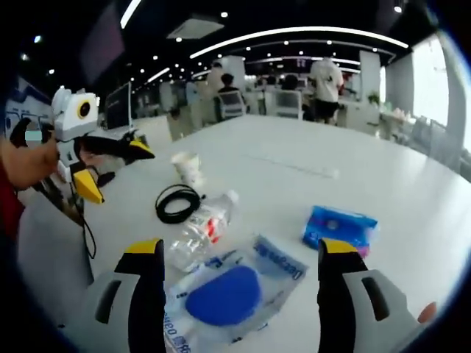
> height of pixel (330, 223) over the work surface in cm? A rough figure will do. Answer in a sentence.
It's 2cm up.
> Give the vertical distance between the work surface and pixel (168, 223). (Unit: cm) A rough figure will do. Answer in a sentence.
It's 0cm up.
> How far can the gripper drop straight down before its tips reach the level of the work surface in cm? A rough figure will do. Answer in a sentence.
The tips are 11cm up.
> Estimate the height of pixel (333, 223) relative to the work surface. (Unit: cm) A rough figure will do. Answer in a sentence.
It's 2cm up.
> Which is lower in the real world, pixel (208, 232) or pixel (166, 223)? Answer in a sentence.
Pixel (166, 223) is lower.
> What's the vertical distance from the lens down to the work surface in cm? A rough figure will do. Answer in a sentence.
The camera is at 23cm.
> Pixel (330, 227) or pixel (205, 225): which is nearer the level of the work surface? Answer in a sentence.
It's pixel (330, 227).
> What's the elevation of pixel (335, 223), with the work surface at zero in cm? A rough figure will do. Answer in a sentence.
Its height is 2cm.
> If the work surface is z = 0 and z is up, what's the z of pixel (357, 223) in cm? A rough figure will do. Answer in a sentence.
It's 3cm up.
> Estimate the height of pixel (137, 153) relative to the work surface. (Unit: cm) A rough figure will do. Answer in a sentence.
It's 16cm up.
